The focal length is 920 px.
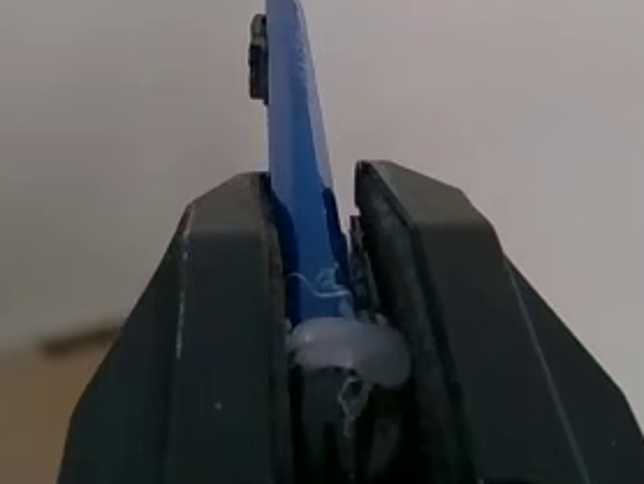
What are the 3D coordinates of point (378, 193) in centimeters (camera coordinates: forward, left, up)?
(8.7, -0.5, 0.5)

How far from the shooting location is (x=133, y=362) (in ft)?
0.218

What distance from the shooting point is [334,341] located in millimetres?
71

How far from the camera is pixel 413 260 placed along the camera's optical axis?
0.075 m

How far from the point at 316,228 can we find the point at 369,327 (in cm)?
1.3

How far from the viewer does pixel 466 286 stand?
72mm

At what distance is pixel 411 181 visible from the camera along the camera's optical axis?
88 millimetres

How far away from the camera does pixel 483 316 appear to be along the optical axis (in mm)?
70

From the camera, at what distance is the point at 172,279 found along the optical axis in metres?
0.072

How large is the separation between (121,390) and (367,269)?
27 millimetres

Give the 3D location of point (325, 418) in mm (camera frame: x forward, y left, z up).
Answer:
(68, 0, -12)

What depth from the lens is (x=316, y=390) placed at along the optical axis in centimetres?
6.8

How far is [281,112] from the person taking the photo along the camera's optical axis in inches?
3.87

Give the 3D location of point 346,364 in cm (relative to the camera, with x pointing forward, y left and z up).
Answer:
(6.9, -0.2, -0.9)
